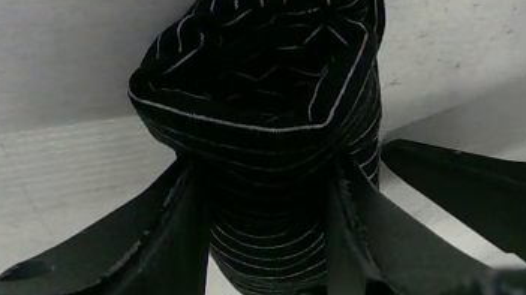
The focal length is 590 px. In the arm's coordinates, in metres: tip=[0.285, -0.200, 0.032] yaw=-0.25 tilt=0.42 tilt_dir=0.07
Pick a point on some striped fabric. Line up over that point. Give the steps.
Striped fabric: pixel (258, 86)
Going straight down, the gripper lands at: (270, 153)
Offset right in the picture ≈ -0.002 m
Offset up in the picture ≈ 0.023 m
Picture right, in the arm's axes = (cos(yaw), sin(yaw)) = (cos(-0.25), sin(-0.25)) = (0.969, -0.247)
Picture up, in the arm's axes = (-sin(yaw), cos(yaw)) = (0.247, 0.969)
Move = offset right · picture right + offset up · picture up = -0.002 · (0.969, -0.247) + 0.023 · (0.247, 0.969) = (0.004, 0.023) m
New position = tip + move = (0.285, -0.200) + (0.004, 0.023) = (0.289, -0.177) m
Length of the move = √(0.004² + 0.023²) = 0.023 m
Lined up before moving (within 0.02 m)? 0.023 ≥ 0.02, so no
